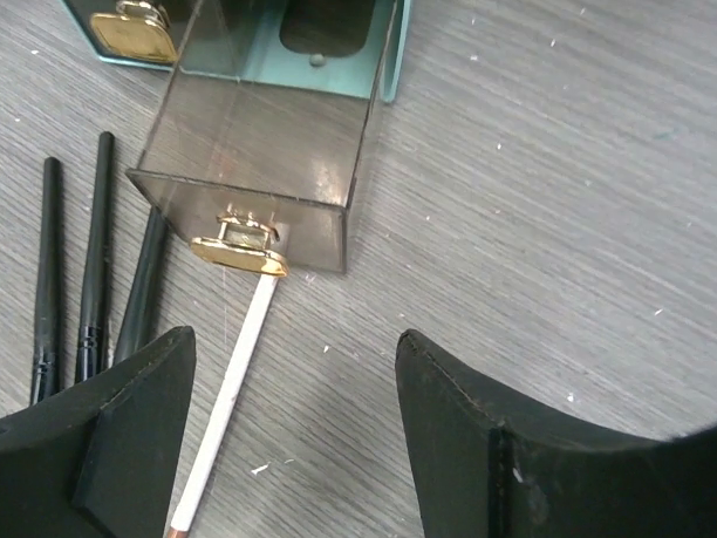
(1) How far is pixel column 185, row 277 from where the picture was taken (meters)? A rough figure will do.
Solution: 0.23 m
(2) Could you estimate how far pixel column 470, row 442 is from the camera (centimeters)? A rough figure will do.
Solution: 9 cm
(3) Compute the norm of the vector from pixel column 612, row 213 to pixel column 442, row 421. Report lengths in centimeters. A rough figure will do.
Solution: 18 cm
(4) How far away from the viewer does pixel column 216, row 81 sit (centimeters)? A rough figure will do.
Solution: 23 cm
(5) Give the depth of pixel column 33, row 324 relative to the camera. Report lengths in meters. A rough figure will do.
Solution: 0.22 m
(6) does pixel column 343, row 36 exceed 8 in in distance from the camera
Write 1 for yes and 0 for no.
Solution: 1
